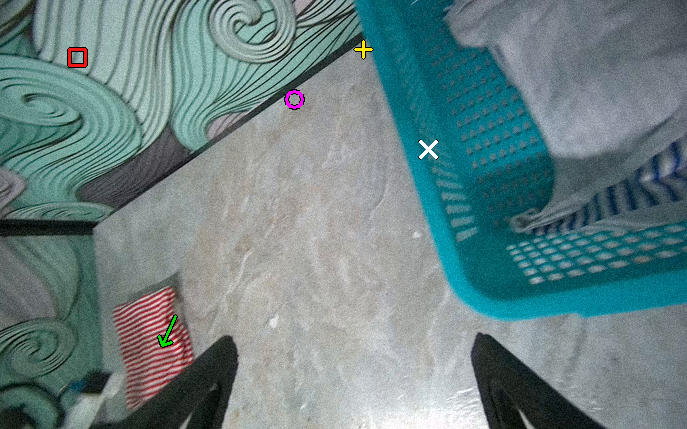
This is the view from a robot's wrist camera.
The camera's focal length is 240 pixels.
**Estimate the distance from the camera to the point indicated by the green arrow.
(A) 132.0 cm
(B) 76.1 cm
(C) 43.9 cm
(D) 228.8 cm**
(C) 43.9 cm

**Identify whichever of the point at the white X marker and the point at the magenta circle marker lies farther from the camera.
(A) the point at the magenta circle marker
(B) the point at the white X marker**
(A) the point at the magenta circle marker

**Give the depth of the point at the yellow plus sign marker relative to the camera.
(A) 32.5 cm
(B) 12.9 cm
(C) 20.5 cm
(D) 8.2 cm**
(A) 32.5 cm

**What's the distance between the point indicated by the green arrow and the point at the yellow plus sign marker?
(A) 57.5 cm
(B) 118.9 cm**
(A) 57.5 cm

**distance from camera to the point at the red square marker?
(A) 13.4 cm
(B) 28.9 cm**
(B) 28.9 cm

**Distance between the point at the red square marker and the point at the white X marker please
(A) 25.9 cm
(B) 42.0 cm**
(B) 42.0 cm

